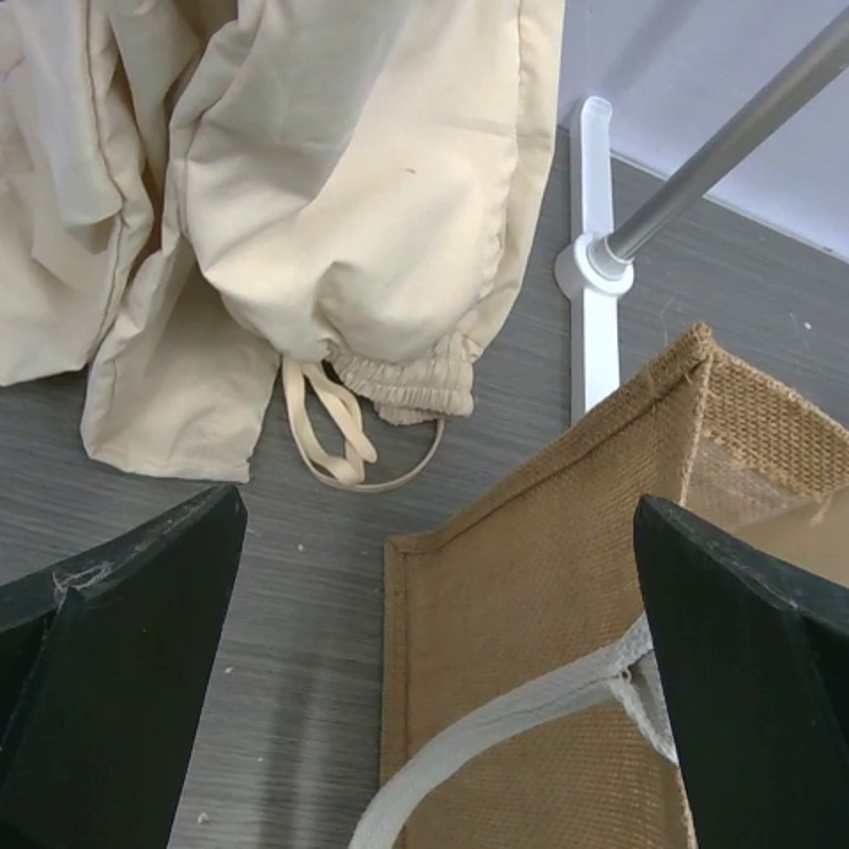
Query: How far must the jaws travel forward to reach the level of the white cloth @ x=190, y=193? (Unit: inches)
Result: 5.5 in.
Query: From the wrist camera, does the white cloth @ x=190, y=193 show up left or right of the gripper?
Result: Left.
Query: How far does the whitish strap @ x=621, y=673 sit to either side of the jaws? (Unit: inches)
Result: Right 1.7 in.
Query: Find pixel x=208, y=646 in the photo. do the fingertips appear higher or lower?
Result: Higher.
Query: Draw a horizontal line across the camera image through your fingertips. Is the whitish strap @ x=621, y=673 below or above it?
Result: Below.
